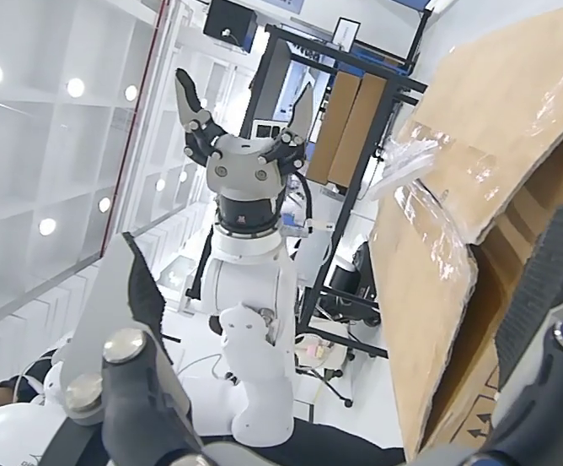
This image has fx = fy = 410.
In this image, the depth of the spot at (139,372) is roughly 0.079 m.
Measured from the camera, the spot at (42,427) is 0.497 m away.
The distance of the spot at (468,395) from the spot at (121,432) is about 0.156 m.
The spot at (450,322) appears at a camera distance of 0.185 m.
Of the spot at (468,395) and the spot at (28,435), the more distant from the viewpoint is the spot at (28,435).
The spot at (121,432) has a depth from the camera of 0.071 m.
